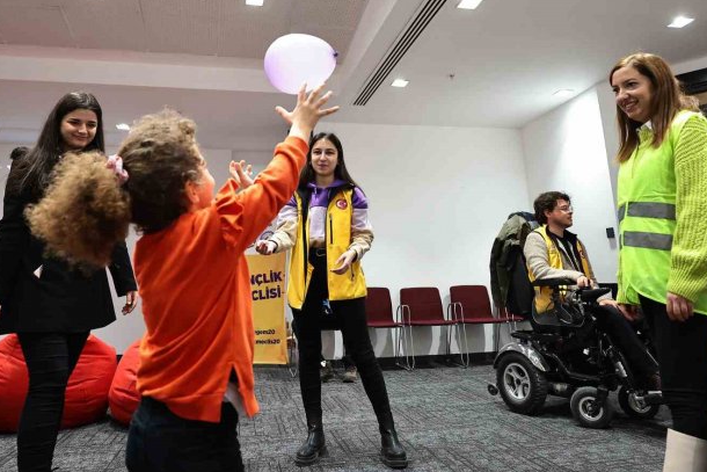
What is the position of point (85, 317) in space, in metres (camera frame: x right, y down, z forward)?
(-0.91, 0.27, 1.53)

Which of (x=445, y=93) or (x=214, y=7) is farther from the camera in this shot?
(x=445, y=93)

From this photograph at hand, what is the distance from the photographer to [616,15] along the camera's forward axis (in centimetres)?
374

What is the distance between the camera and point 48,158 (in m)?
1.53

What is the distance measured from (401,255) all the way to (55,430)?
188 inches

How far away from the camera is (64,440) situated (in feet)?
8.35

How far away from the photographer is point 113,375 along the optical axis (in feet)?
9.88

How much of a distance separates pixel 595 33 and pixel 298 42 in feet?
12.2

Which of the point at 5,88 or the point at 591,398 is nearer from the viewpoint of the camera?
the point at 591,398

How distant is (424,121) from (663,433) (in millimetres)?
4540

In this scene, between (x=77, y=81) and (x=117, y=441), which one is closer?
(x=117, y=441)

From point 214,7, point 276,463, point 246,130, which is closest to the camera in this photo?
point 276,463

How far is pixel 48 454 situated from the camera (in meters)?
1.43

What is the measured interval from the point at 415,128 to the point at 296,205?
14.6 feet

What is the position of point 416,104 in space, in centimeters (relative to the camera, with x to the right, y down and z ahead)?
(77, -160, 550)

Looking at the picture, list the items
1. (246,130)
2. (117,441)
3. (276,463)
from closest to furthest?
(276,463)
(117,441)
(246,130)

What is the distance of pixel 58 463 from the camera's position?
2185 mm

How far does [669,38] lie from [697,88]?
0.77m

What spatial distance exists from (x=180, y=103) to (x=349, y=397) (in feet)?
12.3

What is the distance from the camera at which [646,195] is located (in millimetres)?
1247

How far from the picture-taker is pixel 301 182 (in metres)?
2.16

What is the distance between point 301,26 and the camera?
4.39m

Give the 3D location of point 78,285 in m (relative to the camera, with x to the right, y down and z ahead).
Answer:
(-0.93, 0.17, 1.53)
